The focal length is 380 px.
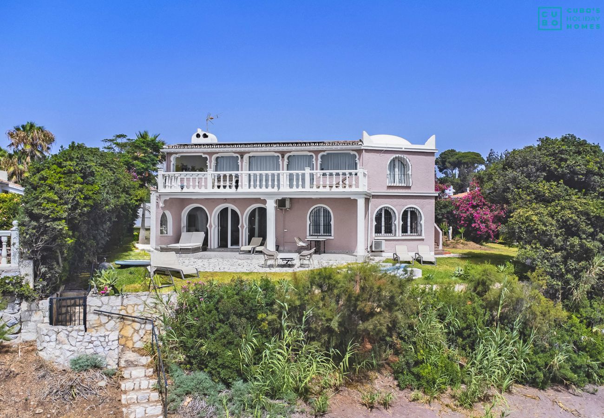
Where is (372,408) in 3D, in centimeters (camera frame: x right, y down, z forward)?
(181, 513, 967)

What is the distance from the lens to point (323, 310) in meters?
9.92

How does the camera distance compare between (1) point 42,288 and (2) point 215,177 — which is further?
(2) point 215,177

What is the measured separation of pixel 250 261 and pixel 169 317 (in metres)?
7.26

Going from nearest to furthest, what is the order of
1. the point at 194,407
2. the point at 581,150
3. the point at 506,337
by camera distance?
the point at 194,407, the point at 506,337, the point at 581,150

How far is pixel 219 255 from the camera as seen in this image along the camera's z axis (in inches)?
781

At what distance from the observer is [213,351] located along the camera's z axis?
9836mm

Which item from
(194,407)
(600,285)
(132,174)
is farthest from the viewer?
(132,174)

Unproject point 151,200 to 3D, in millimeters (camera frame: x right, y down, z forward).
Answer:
(-8347, -452, 20859)

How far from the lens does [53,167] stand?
12.9 m

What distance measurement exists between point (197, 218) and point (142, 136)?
1167cm

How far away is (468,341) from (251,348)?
6.63 metres

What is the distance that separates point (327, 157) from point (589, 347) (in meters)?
14.7

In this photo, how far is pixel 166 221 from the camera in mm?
21734

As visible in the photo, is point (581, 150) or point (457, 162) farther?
point (457, 162)

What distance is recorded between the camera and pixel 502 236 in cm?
1784

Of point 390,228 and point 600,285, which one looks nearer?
point 600,285

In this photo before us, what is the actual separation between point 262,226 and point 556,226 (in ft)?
47.2

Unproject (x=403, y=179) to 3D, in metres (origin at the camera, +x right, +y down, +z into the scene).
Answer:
(5.92, -1.71, 21.80)

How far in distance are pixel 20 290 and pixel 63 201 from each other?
2948 millimetres

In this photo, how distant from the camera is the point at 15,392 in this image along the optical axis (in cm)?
959

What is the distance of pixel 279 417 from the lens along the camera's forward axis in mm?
8648

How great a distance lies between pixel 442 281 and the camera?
44.0ft
